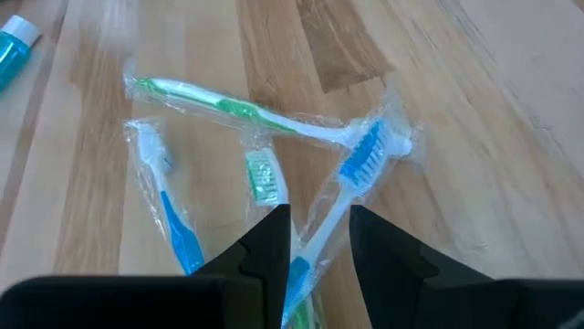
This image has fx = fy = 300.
How long would a straight line from the spot at <521, 154> to the spot at <26, 239> be, in centimeters? Number only. -> 27.6
For my depth test, please say which of the spot at <24, 59> and the spot at <521, 154> is the farther object. -> spot at <24, 59>
Does the spot at <26, 239> lie farther from the camera than the spot at <212, 240>? (yes/no) -> Yes.
In terms of depth, which comes first from the camera: the spot at <311, 153> or the spot at <95, 215>? -> spot at <311, 153>
Where along the depth axis is the spot at <357, 99>, counting from the camera, in centimeters? Number only. -> 15.9
Measure how far the spot at <95, 215> and the spot at <212, 240> are from each other. (Unit: centimeters) Number only. -> 8.4
